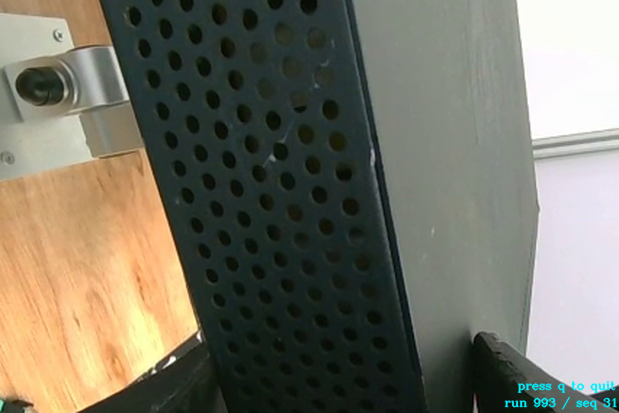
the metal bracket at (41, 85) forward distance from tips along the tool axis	220 mm
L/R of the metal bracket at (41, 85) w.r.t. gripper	left
